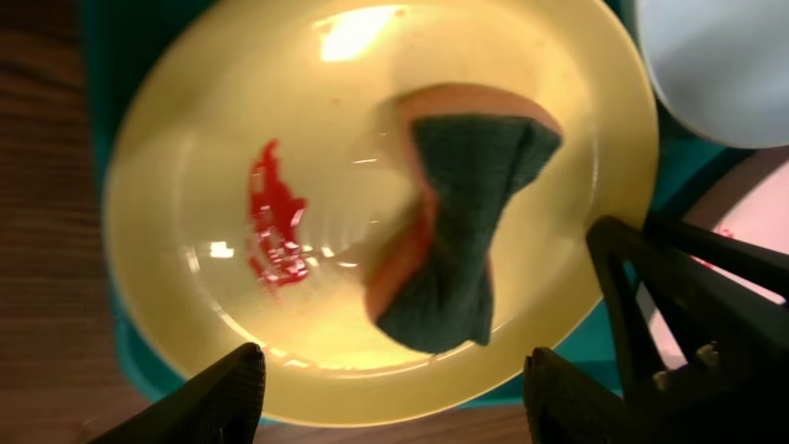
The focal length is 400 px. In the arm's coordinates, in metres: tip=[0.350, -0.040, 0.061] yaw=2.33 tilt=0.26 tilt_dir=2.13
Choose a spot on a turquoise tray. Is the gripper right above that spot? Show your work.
Turquoise tray: at (130, 26)
Where the gripper would land: (349, 231)
Error right in the picture ≈ -0.056 m
Error up in the picture ≈ 0.069 m
Picture right, in the arm's axes = (cos(yaw), sin(yaw)) = (cos(2.33), sin(2.33)) = (-0.688, 0.725)
Picture up, in the arm's axes = (-sin(yaw), cos(yaw)) = (-0.725, -0.688)
Move = error right × picture right + error up × picture up = -0.056 × (-0.688, 0.725) + 0.069 × (-0.725, -0.688) = (-0.011, -0.088) m
New position = tip + move = (0.350, -0.040) + (-0.011, -0.088) = (0.339, -0.128) m
Distance to move = √((-0.011)² + (-0.088)²) = 0.089 m
Lined up (within 0.02 m)? 0.089 ≥ 0.02, so no
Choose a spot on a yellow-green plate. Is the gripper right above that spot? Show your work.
Yellow-green plate: at (289, 72)
Where the gripper would land: (349, 231)
Error right in the picture ≈ -0.016 m
Error up in the picture ≈ 0.058 m
Picture right, in the arm's axes = (cos(yaw), sin(yaw)) = (cos(2.33), sin(2.33)) = (-0.688, 0.725)
Picture up, in the arm's axes = (-sin(yaw), cos(yaw)) = (-0.725, -0.688)
Move = error right × picture right + error up × picture up = -0.016 × (-0.688, 0.725) + 0.058 × (-0.725, -0.688) = (-0.031, -0.052) m
New position = tip + move = (0.350, -0.040) + (-0.031, -0.052) = (0.319, -0.092) m
Distance to move = √((-0.031)² + (-0.052)²) = 0.061 m
Lined up (within 0.02 m)? 0.061 ≥ 0.02, so no
